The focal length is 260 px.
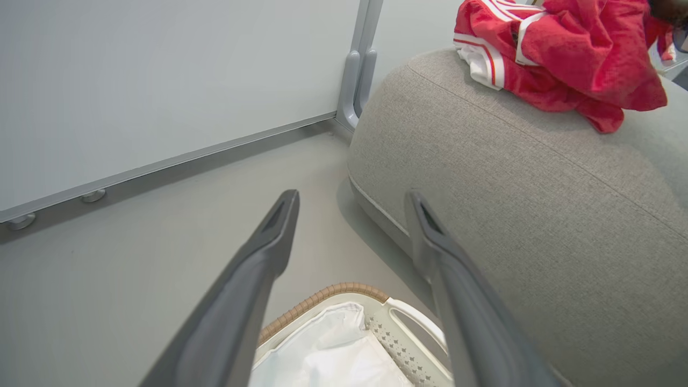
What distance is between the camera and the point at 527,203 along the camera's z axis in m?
0.276

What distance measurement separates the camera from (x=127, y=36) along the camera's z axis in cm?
32.9

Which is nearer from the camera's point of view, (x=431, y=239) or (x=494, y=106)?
(x=431, y=239)

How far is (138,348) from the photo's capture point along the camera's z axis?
33.3 centimetres

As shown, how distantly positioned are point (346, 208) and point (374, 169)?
181 millimetres

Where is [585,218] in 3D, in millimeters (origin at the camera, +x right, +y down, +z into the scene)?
(237, 35, 248)

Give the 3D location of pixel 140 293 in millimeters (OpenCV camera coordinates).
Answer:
(-306, 166, 378)

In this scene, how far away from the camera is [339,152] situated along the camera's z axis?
2.352ft

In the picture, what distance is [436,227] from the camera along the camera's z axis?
8.5 centimetres

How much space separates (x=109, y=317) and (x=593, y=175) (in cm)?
61.8

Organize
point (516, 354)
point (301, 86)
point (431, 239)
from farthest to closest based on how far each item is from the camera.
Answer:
point (301, 86) → point (431, 239) → point (516, 354)

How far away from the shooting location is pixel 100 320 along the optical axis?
13.46 inches

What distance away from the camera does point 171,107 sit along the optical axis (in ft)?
1.393

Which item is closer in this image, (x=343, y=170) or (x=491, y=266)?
(x=491, y=266)

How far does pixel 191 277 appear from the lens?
0.411 metres

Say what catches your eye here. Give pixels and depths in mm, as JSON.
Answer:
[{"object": "basket", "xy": [344, 291], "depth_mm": 302}, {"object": "grey seat", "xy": [510, 188], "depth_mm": 284}, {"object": "grey post", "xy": [357, 80], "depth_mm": 689}]

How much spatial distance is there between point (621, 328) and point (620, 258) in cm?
7.5

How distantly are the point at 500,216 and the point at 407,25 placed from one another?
1.993ft
